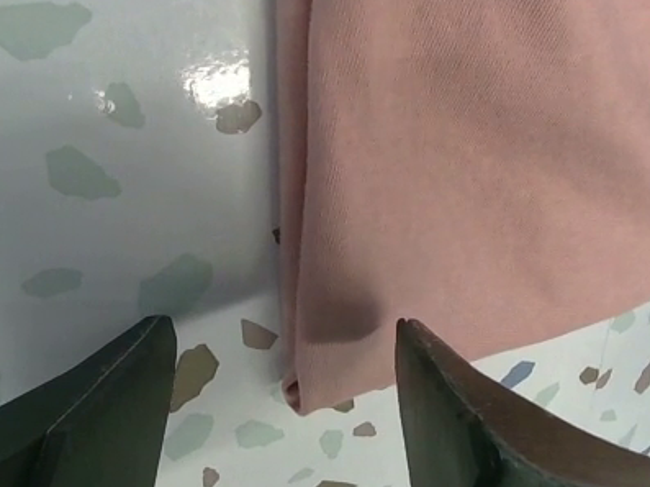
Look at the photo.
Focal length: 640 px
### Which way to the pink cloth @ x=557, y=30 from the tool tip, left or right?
right

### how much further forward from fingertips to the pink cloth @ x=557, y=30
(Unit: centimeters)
3.6

